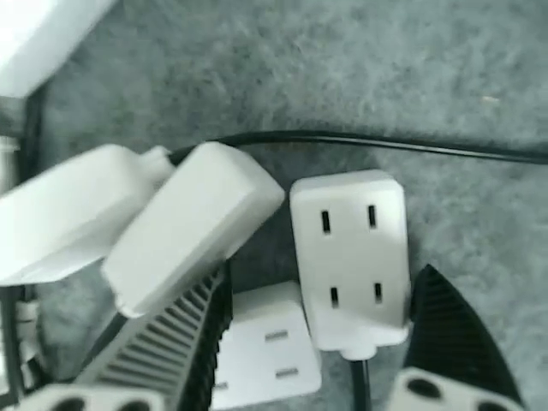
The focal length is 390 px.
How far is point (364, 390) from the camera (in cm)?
13.5
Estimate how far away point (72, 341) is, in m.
0.142
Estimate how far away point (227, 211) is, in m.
0.098
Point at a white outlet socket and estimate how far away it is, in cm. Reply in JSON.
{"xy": [351, 257], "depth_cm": 10.6}
